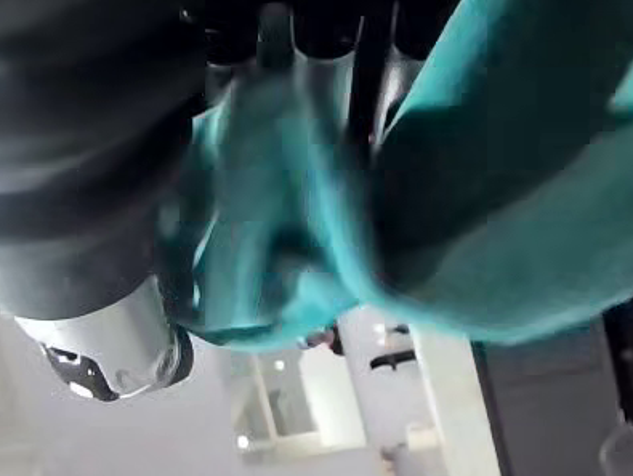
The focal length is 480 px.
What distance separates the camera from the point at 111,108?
8.6 centimetres

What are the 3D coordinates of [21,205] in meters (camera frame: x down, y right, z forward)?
(-0.006, -0.057, 0.089)

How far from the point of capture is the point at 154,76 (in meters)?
0.091

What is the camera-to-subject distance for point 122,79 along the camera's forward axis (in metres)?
0.086

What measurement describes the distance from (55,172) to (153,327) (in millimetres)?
77

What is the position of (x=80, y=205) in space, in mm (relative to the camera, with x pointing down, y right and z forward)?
(-7, -48, 95)

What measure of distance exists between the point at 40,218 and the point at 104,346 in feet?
0.175

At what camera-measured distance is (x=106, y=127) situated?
0.087 m

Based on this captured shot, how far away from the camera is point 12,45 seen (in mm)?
70

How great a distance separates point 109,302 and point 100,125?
0.172ft

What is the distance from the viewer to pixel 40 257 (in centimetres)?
10.0

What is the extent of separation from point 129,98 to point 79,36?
15 millimetres

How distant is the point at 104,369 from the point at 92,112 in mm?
92

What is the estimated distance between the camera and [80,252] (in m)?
0.104

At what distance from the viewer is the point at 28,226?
0.303ft

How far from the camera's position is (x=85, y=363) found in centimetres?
14.0

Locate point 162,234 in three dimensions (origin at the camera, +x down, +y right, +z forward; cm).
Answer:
(-0.1, -5.7, 17.6)
